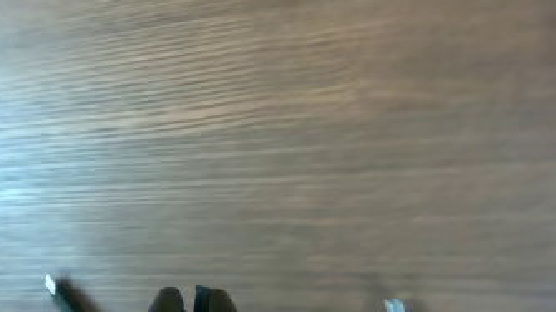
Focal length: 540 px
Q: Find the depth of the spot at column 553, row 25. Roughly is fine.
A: About 22 cm from the camera.
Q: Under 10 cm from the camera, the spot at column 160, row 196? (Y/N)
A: N.
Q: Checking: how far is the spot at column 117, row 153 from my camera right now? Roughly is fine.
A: The camera is 23 cm from the spot at column 117, row 153.
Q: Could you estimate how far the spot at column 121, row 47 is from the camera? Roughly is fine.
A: I'd say 24 cm.
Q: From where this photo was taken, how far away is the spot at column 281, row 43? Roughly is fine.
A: Looks like 23 cm.
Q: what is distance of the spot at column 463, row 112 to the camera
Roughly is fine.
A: Close to 22 cm.
